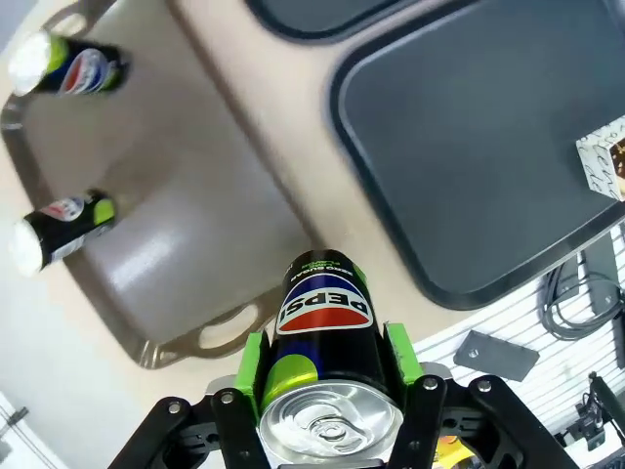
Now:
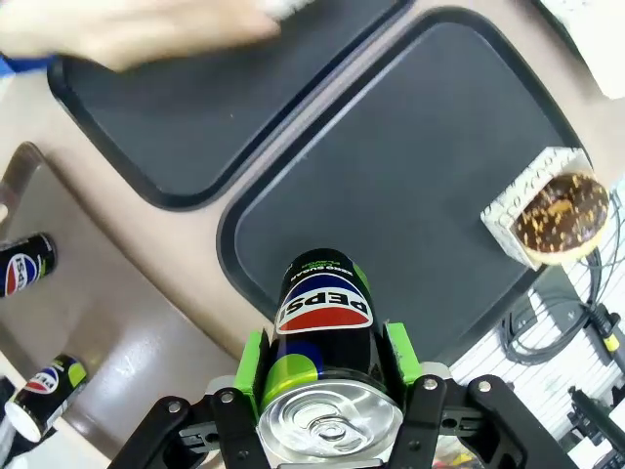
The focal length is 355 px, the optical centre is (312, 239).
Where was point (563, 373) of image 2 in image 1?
[583, 361]
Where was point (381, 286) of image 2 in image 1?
[474, 178]
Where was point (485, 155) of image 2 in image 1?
[589, 88]
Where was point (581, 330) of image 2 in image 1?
[611, 320]
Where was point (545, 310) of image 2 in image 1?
[588, 283]
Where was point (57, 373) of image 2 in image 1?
[83, 203]
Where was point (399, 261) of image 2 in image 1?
[498, 157]
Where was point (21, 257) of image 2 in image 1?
[91, 57]
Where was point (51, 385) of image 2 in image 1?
[72, 213]
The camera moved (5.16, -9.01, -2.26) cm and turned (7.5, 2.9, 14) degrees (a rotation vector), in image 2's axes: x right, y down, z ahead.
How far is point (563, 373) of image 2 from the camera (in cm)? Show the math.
Match in image 1: (583, 361)
Lens distortion: too large to triangulate
Depth by eye ≈ 52.1 cm
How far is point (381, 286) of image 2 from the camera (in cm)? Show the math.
Match in image 1: (474, 178)
Lens distortion: too large to triangulate
Depth by eye ≈ 32.2 cm
